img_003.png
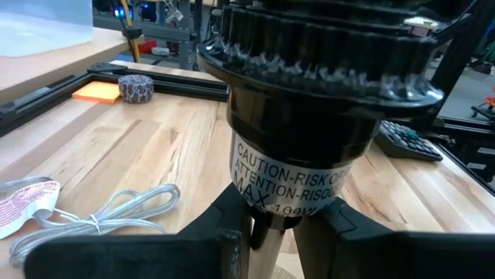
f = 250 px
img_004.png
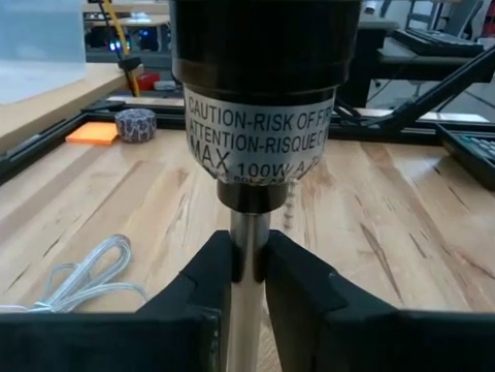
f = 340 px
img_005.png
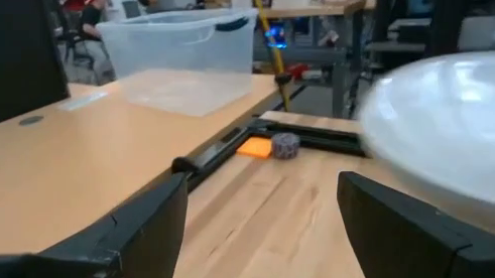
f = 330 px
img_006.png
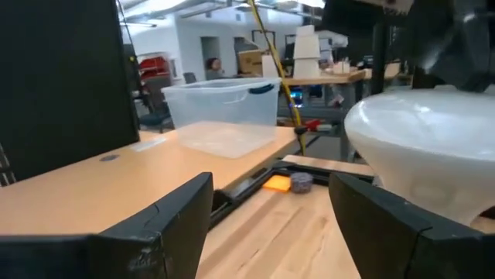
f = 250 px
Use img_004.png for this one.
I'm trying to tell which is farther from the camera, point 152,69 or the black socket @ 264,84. point 152,69
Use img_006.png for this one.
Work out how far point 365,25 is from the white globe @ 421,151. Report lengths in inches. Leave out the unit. 5.2
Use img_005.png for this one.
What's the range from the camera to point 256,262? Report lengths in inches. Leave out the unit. 18.6
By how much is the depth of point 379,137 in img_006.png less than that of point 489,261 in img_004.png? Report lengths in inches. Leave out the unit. 7.3
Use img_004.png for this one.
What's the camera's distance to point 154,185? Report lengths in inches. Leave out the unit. 14.8
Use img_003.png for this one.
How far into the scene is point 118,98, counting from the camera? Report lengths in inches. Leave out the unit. 15.9
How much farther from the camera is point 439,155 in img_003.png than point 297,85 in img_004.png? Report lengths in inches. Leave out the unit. 13.2
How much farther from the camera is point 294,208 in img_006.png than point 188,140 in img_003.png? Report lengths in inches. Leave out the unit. 11.5
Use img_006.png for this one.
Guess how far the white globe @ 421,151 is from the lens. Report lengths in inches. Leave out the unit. 4.1
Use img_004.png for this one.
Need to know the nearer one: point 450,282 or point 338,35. point 338,35
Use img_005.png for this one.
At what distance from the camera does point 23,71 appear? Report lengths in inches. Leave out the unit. 42.9
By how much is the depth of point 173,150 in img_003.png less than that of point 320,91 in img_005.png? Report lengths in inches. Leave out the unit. 107.4
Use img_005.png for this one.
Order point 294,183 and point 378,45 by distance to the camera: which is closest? point 294,183
